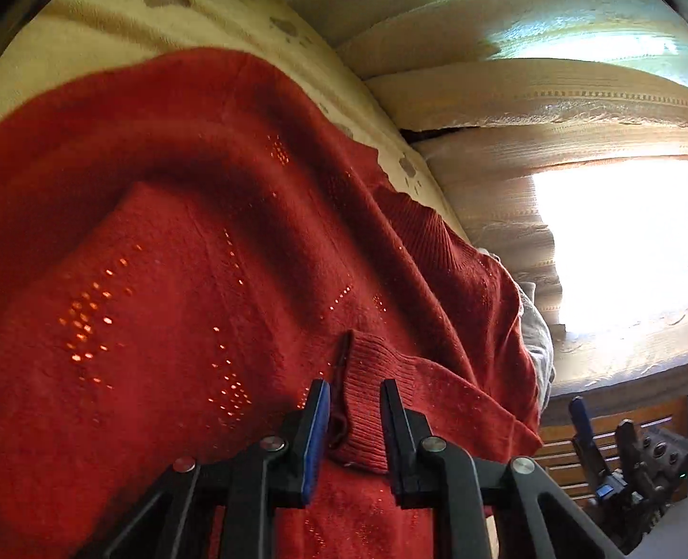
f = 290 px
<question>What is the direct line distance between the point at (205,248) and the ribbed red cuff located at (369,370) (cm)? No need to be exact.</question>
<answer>9</answer>
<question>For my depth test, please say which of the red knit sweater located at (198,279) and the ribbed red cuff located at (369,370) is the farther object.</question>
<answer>ribbed red cuff</answer>
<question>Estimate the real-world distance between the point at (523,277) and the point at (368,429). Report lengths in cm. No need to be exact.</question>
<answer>53</answer>
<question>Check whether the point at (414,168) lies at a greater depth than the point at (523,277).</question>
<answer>No.</answer>
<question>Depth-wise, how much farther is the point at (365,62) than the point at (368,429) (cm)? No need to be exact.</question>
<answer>16</answer>
